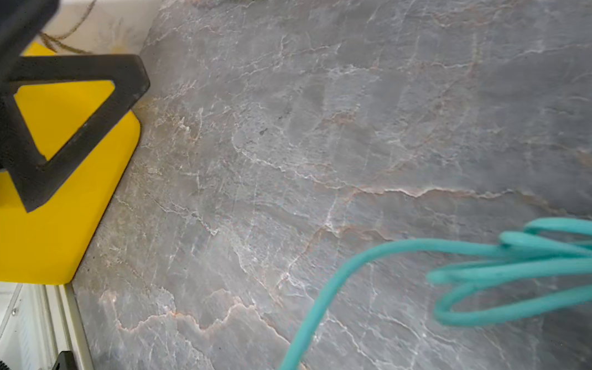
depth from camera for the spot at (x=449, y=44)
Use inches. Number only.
7.3
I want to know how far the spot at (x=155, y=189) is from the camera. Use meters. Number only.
0.309
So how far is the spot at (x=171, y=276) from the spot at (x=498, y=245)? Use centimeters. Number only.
20.3
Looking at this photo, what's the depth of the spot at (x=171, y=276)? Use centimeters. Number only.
26.7
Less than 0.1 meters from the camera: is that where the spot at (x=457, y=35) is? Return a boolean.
False
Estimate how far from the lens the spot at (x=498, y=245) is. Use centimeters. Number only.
15.4
